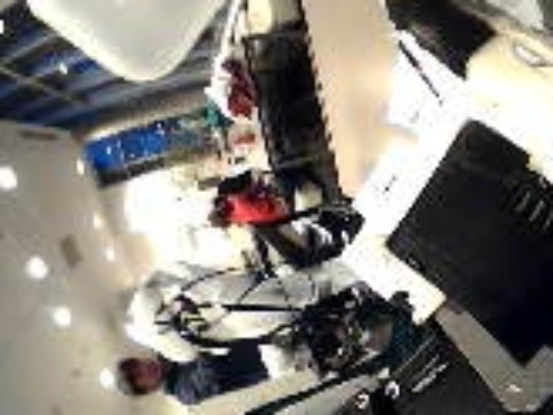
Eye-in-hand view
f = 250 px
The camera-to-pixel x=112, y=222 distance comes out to 21 ft.
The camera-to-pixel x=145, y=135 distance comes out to 22 ft.
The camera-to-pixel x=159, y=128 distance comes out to 22 ft.
